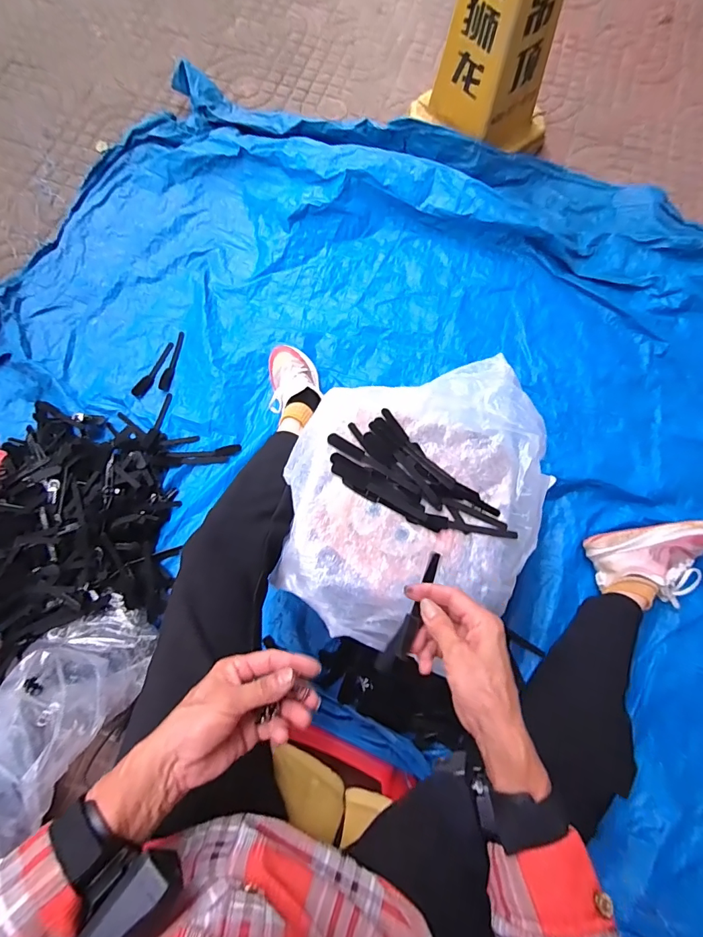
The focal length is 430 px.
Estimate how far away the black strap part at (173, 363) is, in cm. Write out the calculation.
Edges: (183, 332), (162, 391)
Real size ≈ 13.2 cm
Size in the image = √((183 − 162)² + (391 − 332)²) = 63 px
Depth = focal length × real size ÷ size in the image = 430 × 13.2 ÷ 63 = 90.1 cm
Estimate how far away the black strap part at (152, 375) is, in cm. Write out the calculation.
Edges: (174, 345), (132, 396)
Real size ≈ 13.9 cm
Size in the image = √((174 − 132)² + (396 − 345)²) = 66 px
Depth = focal length × real size ÷ size in the image = 430 × 13.9 ÷ 66 = 90.6 cm
